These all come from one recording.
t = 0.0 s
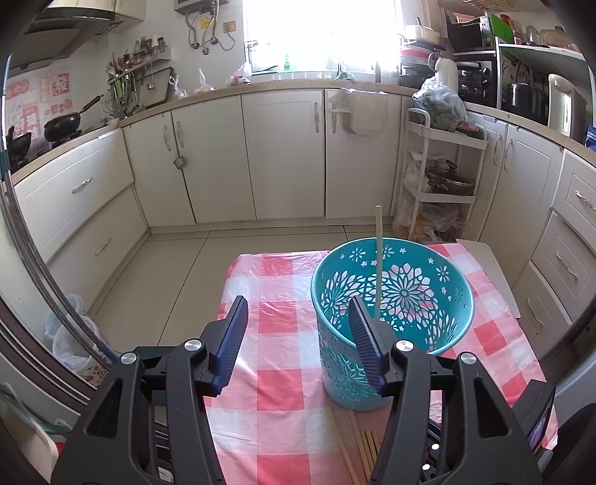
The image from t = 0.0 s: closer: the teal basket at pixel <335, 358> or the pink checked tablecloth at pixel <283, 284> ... teal basket
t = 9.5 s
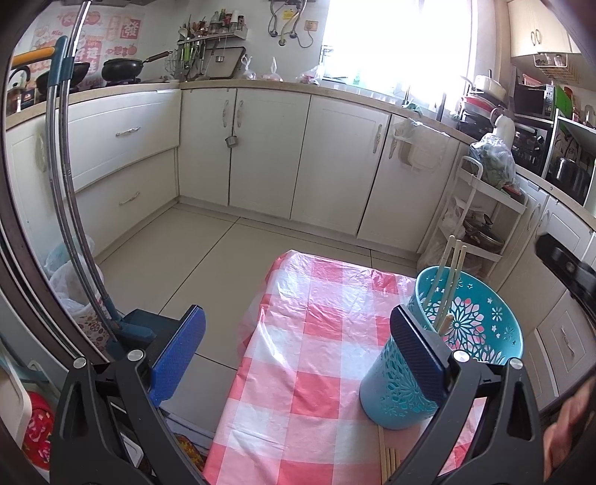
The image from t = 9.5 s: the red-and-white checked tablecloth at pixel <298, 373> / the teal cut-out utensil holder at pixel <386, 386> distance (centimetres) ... 10.8
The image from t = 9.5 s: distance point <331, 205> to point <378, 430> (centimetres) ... 103.9
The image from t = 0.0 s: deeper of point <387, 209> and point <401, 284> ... point <387, 209>
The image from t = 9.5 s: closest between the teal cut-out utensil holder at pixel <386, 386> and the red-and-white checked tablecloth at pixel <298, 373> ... teal cut-out utensil holder
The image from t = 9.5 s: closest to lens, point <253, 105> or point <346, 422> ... point <346, 422>
